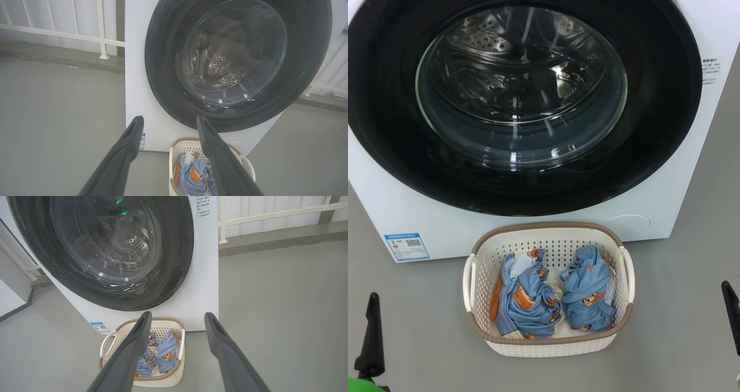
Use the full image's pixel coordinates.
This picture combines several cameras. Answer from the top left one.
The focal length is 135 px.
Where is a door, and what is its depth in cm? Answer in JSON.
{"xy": [163, 68], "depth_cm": 34.8}
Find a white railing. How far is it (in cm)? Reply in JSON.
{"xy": [101, 30], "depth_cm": 95.0}
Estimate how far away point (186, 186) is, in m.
0.44
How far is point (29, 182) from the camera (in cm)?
40.0
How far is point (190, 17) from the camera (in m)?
0.30
